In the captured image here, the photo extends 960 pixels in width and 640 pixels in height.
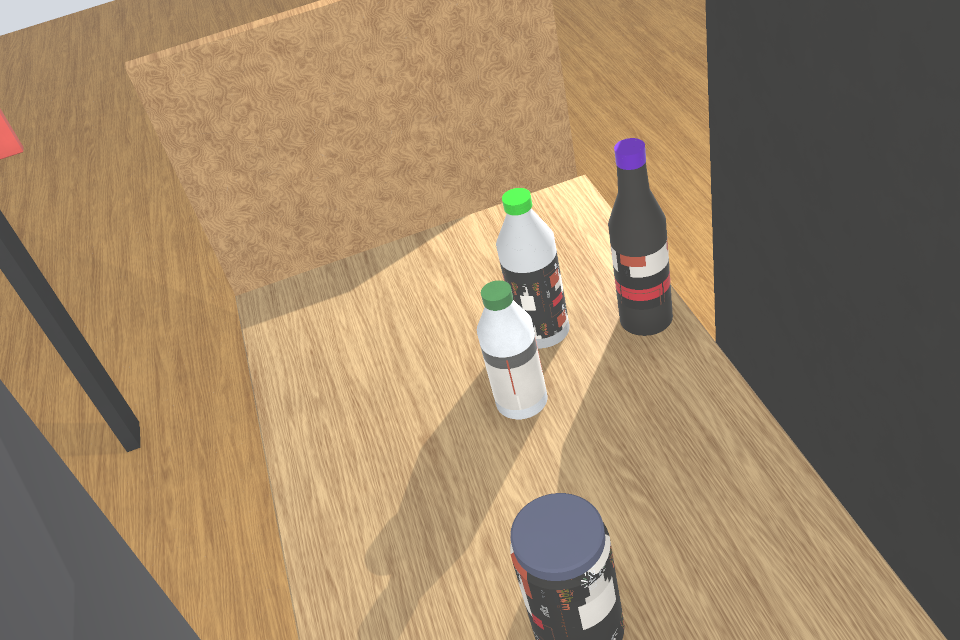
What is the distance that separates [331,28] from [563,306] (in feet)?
1.459

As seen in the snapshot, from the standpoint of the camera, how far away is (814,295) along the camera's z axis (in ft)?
3.957

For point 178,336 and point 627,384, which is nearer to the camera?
point 627,384

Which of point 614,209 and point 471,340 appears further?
point 471,340

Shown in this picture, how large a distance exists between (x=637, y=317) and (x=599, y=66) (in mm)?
2537

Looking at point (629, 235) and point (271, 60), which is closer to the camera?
point (629, 235)

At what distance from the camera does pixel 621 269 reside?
3.304 ft

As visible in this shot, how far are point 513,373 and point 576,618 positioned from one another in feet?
0.955

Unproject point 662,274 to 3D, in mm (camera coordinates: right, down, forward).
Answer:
(195, -49, 1009)

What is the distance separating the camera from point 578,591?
2.315ft

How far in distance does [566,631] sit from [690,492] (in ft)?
0.718

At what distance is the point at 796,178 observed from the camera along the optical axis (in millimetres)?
1144

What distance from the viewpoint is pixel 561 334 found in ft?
3.524

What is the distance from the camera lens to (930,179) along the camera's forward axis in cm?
89.2

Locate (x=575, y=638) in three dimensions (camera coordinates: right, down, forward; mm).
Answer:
(76, 252, 749)

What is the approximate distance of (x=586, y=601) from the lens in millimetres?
718

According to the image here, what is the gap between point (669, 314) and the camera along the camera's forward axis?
105.6cm

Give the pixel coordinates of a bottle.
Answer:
[639,246]
